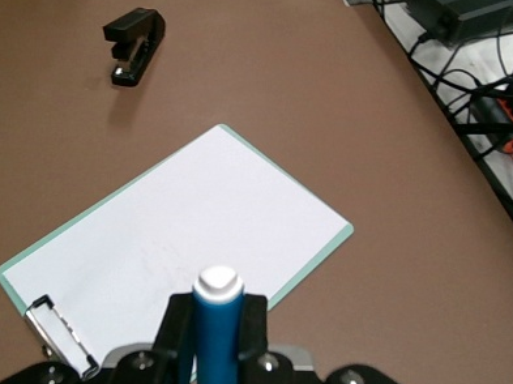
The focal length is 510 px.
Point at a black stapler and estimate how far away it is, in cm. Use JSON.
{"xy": [136, 34], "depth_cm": 68.7}
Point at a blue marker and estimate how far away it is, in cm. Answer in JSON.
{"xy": [217, 289], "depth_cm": 14.7}
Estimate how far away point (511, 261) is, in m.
0.524
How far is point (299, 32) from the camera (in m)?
0.794
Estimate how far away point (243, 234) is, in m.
0.542
